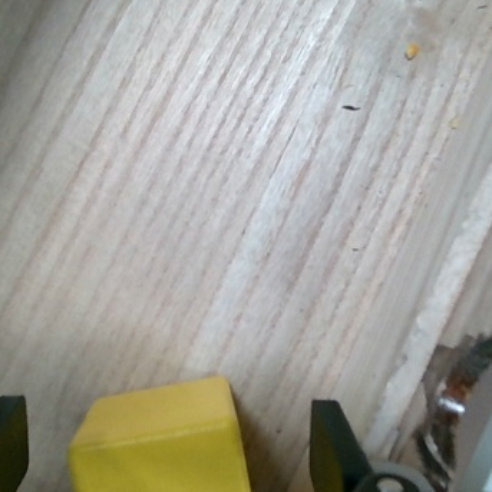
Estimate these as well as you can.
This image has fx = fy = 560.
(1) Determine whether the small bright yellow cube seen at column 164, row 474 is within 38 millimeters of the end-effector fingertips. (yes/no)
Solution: yes
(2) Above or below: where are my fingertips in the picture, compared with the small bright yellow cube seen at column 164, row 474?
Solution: above
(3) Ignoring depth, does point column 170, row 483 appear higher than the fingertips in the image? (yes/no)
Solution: no
